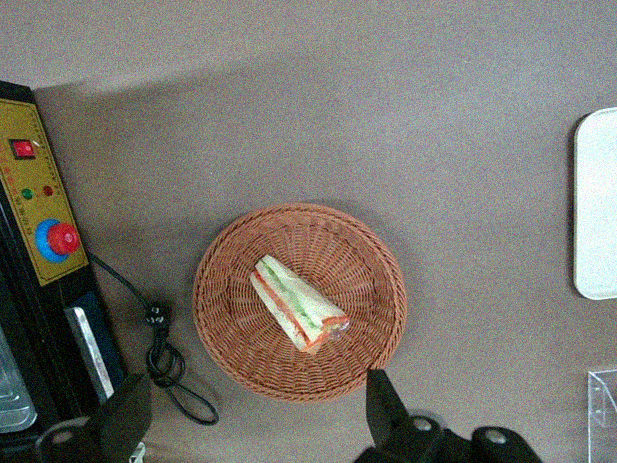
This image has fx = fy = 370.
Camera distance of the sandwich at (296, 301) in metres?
0.465m
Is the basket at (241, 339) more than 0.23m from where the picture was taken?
yes
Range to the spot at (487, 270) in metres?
0.539m
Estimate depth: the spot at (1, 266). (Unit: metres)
0.405m
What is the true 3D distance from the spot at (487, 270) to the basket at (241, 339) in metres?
0.377m
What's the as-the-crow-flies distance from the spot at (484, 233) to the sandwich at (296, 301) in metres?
0.284m
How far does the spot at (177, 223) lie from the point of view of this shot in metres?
0.542m
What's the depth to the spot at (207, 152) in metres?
0.517m
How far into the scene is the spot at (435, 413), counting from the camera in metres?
0.597m
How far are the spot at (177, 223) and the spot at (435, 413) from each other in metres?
0.500m
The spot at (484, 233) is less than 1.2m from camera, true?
yes
